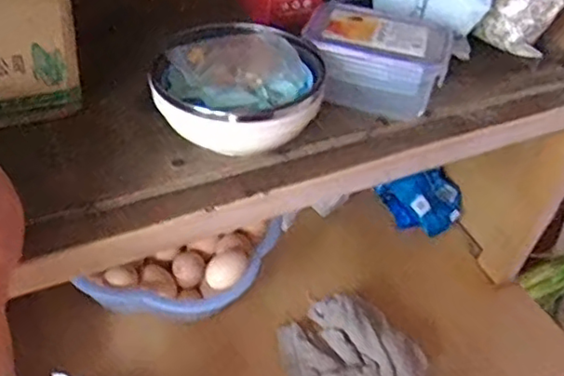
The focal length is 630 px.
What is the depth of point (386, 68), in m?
0.555
